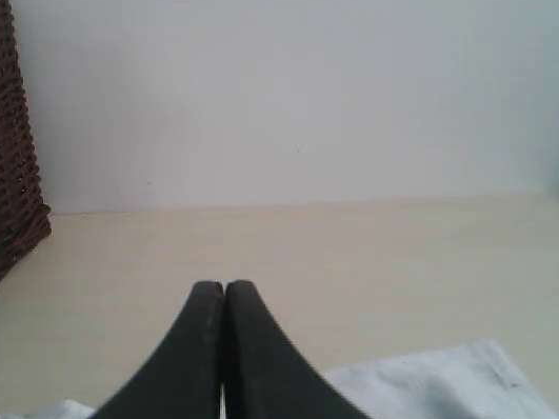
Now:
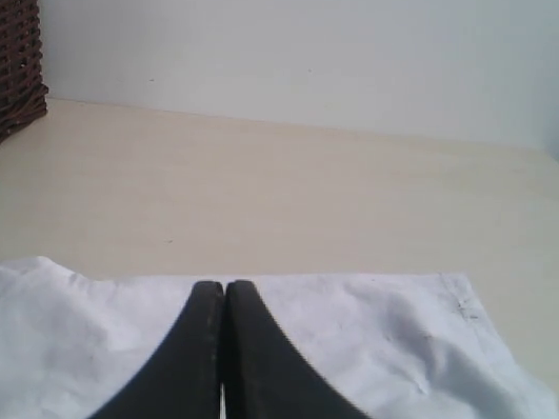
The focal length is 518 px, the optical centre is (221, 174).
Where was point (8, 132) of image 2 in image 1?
[15, 259]
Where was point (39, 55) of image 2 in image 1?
[37, 178]
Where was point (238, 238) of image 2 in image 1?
hidden
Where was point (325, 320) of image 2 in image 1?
hidden
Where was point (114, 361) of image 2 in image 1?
out of view
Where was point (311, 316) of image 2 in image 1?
hidden
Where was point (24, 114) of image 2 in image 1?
[29, 238]
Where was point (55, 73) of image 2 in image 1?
[55, 191]
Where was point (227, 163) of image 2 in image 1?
[232, 258]
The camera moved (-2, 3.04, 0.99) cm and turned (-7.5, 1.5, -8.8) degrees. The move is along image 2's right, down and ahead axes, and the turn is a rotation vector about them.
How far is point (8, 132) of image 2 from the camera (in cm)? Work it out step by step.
Match in image 1: (15, 259)
Lens distortion: small
With the camera's turn undone = (15, 259) rotated by (7.5, -1.5, 8.8) degrees = (-4, 158)
Shift in y = 158 - 132 = 26 px
Pixels from centre = 158 - 174 = -16 px
Depth = (focal length * move down - pixels from centre * move ahead) / shift = (518 * 3.04 - (-16) * 0.99) / 26 = (1574.72 - (-15.84)) / 26 = 1590.56 / 26 = 61.2 cm
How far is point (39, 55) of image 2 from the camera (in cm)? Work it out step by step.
Match in image 1: (37, 178)
Lens distortion: small
With the camera's turn undone = (37, 178) rotated by (7.5, -1.5, 8.8) degrees = (26, 80)
Shift in y = 80 - 55 = 25 px
Pixels from centre = 80 - 174 = -94 px
Depth = (focal length * move down - pixels from centre * move ahead) / shift = (518 * 3.04 - (-94) * 0.99) / 25 = (1574.72 - (-93.06)) / 25 = 1667.78 / 25 = 66.7 cm
